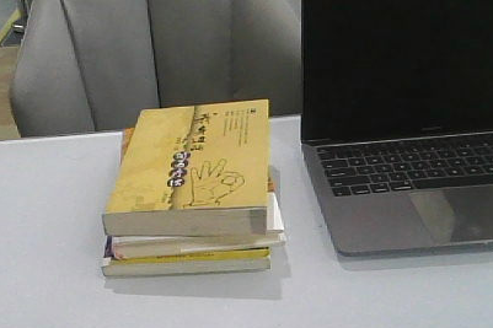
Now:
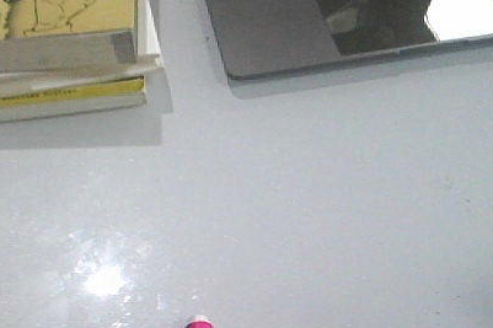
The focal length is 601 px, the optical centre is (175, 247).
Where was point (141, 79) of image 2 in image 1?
[267, 249]
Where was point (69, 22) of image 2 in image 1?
[217, 201]
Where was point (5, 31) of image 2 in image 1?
[169, 205]
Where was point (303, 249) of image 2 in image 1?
out of view
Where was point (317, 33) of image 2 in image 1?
[414, 226]
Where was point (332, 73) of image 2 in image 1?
[429, 256]
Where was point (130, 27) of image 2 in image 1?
[265, 206]
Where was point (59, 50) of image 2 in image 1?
[207, 221]
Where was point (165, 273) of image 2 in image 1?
out of view
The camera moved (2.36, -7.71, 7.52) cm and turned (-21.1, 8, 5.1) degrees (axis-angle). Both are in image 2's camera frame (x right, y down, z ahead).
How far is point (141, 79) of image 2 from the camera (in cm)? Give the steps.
In image 1: (267, 249)
Lens distortion: small
Without the rotation = (267, 249) rotated by (21.1, -8, -5.1) degrees = (174, 14)
Parallax in y = 14 - 79 = -65 px
Pixels from centre = 14 - 247 = -233 px
Depth = (focal length × move down - pixels from centre × move ahead) / parallax = (601 × (-7.71) - (-233) × 7.52) / (-65) = (-4633.71 - (-1752.16)) / (-65) = -2881.55 / (-65) = 44.3 cm
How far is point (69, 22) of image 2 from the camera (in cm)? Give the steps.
In image 1: (217, 201)
Lens distortion: small
Without the rotation = (217, 201) rotated by (21.1, -8, -5.1) degrees = (117, -40)
Parallax in y = -40 - 22 = -62 px
Pixels from centre = -40 - 247 = -287 px
Depth = (focal length × move down - pixels from centre × move ahead) / parallax = (601 × (-7.71) - (-287) × 7.52) / (-62) = (-4633.71 - (-2158.24)) / (-62) = -2475.47 / (-62) = 39.9 cm
